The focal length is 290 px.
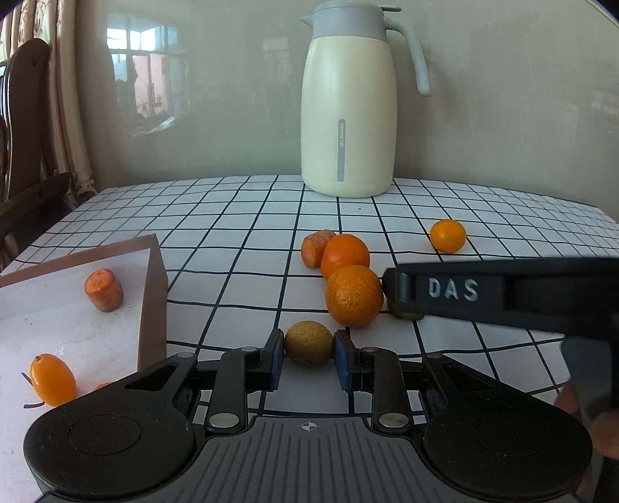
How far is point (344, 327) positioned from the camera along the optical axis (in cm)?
18.6

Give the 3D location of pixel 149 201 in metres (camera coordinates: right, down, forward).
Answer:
(-0.250, -0.103, 0.396)

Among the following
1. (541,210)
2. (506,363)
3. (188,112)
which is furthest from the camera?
(188,112)

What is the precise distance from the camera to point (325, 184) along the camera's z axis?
1.197 feet

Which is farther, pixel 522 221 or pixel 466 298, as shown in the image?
pixel 522 221

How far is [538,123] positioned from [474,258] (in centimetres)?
42.1

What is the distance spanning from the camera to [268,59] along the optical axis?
383mm

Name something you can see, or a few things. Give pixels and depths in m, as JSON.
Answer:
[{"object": "cardboard tray", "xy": [153, 294], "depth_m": 0.159}, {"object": "cream thermos jug", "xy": [350, 101], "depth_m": 0.300}, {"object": "mandarin", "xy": [344, 254], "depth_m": 0.199}, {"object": "checked worktop", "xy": [240, 248], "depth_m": 0.270}, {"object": "small brownish-green fruit", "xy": [308, 343], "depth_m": 0.134}, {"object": "carrot chunk", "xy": [103, 289], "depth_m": 0.173}]

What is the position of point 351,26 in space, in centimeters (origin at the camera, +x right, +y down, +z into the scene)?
(5.1, -28.7, 25.3)

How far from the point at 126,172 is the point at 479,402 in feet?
2.15

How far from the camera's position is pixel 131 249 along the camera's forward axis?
189 millimetres

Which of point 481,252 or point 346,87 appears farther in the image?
point 346,87

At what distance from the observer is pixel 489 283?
7.6 cm

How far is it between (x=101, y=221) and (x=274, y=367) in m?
0.40

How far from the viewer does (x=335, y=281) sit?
177mm

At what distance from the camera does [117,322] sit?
0.18 m

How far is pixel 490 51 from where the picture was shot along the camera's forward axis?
1.073 ft

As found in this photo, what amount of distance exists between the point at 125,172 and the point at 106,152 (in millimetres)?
70
